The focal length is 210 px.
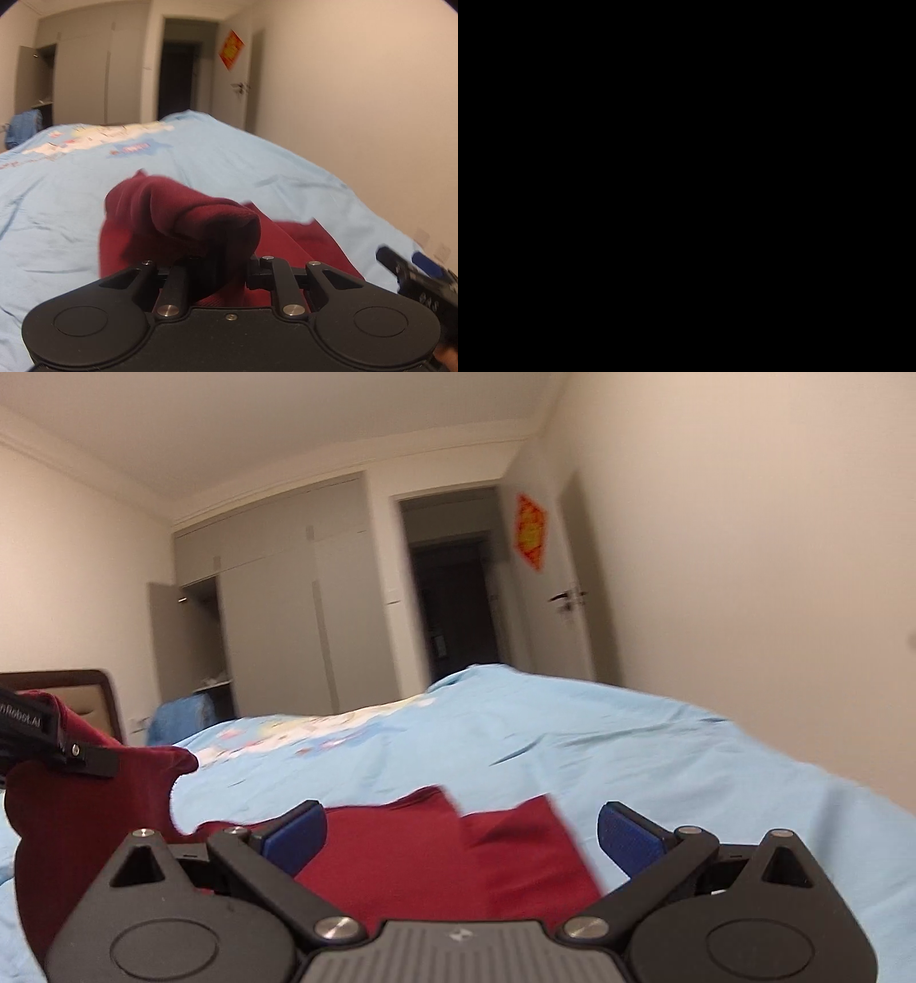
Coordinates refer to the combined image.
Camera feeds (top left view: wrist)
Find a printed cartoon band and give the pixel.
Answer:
[94, 140]

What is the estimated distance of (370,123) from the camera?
4.141ft

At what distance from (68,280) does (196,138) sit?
31.55 inches

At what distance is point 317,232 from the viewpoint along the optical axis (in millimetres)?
341

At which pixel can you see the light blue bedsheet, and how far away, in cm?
(71, 206), 37.1 cm

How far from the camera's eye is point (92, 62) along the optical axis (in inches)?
80.61

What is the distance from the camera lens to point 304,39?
164.5cm

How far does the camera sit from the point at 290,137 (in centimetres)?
216.1

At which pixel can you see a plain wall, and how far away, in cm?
[358,100], 131.6 cm

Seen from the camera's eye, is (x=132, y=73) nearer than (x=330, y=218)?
No

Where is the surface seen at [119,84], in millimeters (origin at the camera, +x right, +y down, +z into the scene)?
(-1592, -1543, 2355)

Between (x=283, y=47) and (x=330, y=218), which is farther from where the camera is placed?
(x=283, y=47)

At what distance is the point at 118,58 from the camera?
218.6 cm

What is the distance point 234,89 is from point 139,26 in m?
1.76

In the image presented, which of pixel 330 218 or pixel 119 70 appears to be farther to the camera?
pixel 119 70

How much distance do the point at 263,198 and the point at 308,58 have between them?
191.9 centimetres

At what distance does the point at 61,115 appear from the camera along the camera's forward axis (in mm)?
2163

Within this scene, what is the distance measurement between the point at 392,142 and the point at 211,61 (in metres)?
3.94

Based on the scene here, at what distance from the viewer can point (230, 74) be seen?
7.798 feet

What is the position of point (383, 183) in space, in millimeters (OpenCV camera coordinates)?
(1059, -89, 1245)
